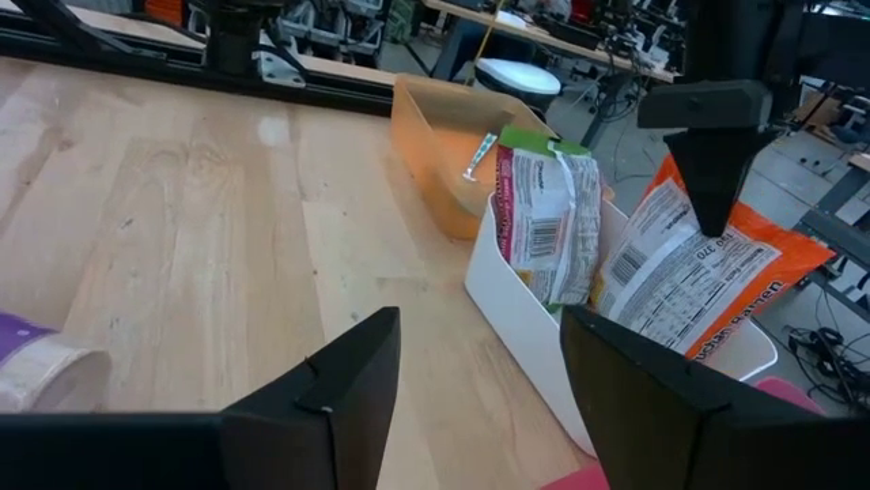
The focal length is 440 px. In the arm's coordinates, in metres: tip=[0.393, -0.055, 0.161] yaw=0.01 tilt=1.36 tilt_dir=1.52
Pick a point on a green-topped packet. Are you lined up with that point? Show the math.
Green-topped packet: pixel (547, 219)
Where the gripper would land, going straight down: below the picture
Gap right in the picture ~ 0.093 m
Gap up in the picture ~ 0.207 m
Picture right, in the arm's axes = (cos(yaw), sin(yaw)) = (cos(0.01), sin(0.01)) = (1.000, 0.010)
Picture up, in the arm's axes = (-sin(yaw), cos(yaw)) = (-0.010, 1.000)
Move = gap right * picture right + gap up * picture up = 0.093 * (1.000, 0.010) + 0.207 * (-0.010, 1.000) = (0.091, 0.208) m
Target = tip + move = (0.393, -0.055) + (0.091, 0.208) = (0.484, 0.153) m
Distance to move = sqrt(0.091**2 + 0.208**2) = 0.227 m
Lined up (within 0.02 m)? 0.227 >= 0.02, so no
